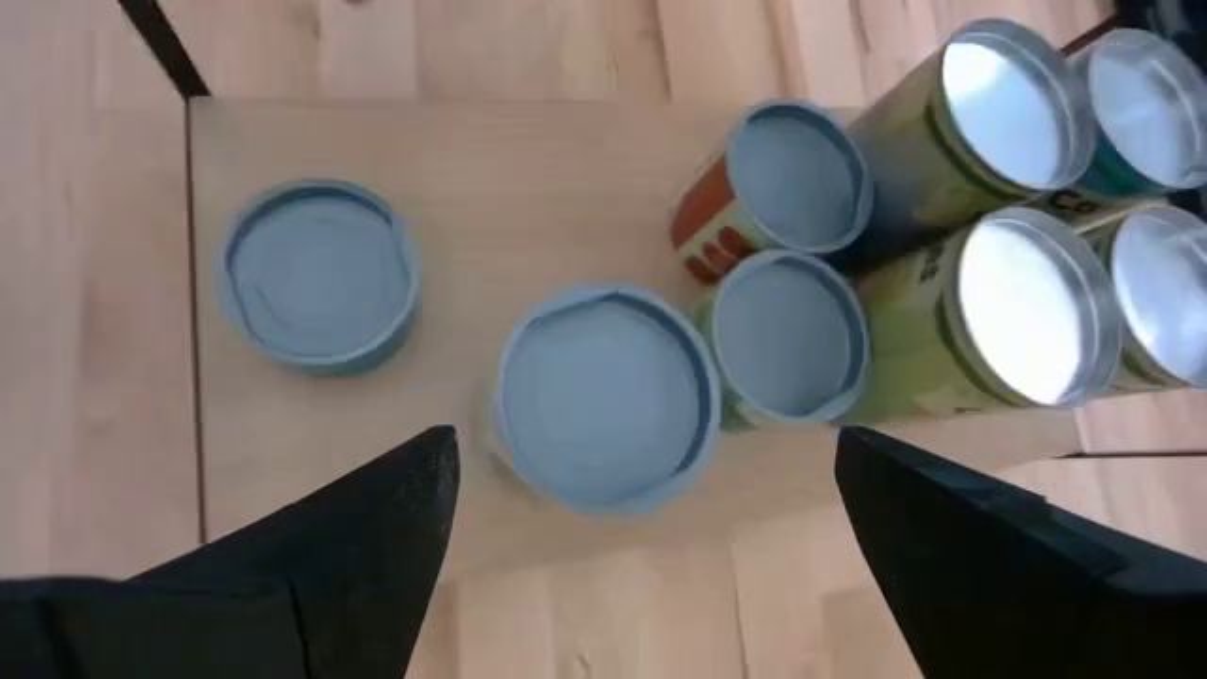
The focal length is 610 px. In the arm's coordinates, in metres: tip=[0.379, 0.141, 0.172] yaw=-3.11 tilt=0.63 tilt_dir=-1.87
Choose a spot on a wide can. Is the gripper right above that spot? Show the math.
Wide can: at (604, 395)
Spot straight below the gripper: (588, 462)
Offset right in the image ≈ 0.005 m
Offset up in the image ≈ 0.018 m
Image right, in the arm's axes = (cos(yaw), sin(yaw)) = (cos(-3.11), sin(-3.11)) = (-1.000, -0.032)
Image up, in the arm's axes = (-sin(yaw), cos(yaw)) = (0.032, -1.000)
Move = offset right × image right + offset up × image up = 0.005 × (-1.000, -0.032) + 0.018 × (0.032, -1.000) = (-0.004, -0.018) m
New position = tip + move = (0.379, 0.141) + (-0.004, -0.018) = (0.375, 0.123) m
Distance to move = √((-0.004)² + (-0.018)²) = 0.018 m
Lined up (within 0.02 m)? 0.018 < 0.02, so yes
